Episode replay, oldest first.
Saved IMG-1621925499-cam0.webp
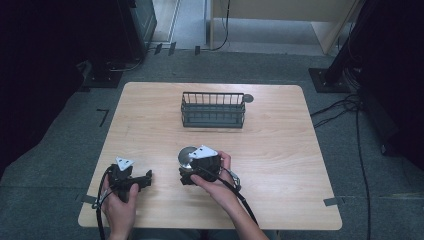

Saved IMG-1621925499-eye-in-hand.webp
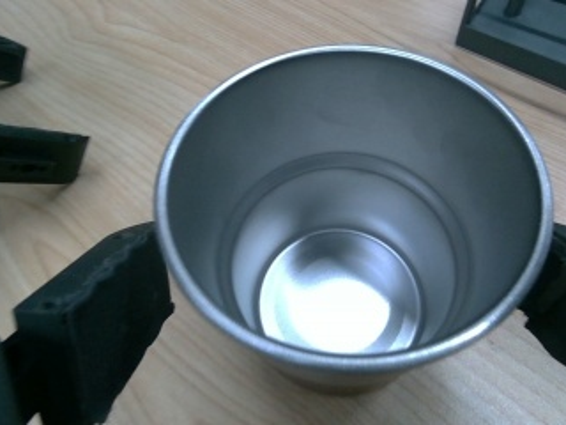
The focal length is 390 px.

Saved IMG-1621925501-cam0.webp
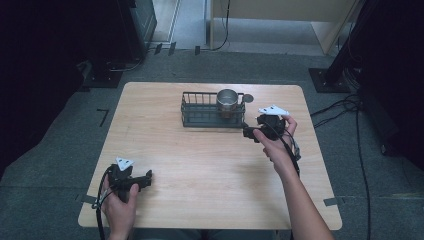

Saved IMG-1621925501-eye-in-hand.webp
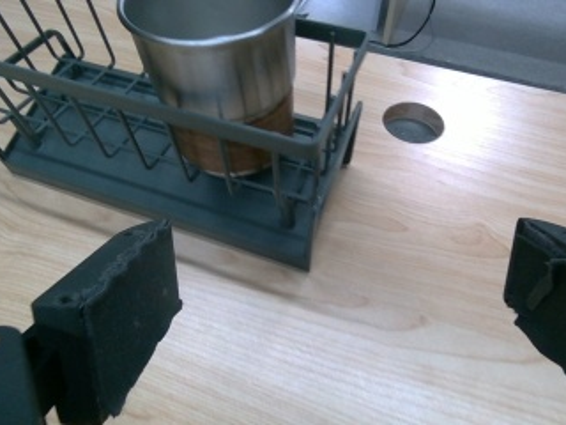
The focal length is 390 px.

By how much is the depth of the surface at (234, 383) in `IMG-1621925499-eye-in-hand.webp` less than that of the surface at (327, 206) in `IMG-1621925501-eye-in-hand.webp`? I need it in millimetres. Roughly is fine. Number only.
125
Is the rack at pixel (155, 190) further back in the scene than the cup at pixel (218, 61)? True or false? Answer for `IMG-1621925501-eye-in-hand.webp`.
True.
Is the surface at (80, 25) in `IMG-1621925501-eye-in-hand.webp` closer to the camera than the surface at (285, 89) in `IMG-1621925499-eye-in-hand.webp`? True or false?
False.
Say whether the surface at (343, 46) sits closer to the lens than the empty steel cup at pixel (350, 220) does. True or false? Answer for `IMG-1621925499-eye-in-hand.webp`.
True.
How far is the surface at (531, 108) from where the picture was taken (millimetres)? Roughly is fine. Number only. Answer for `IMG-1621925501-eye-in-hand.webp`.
313
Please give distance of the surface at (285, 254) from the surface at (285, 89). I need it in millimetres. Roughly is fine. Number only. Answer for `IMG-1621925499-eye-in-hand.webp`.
69
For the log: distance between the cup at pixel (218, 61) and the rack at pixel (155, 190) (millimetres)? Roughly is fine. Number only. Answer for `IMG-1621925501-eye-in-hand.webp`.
125
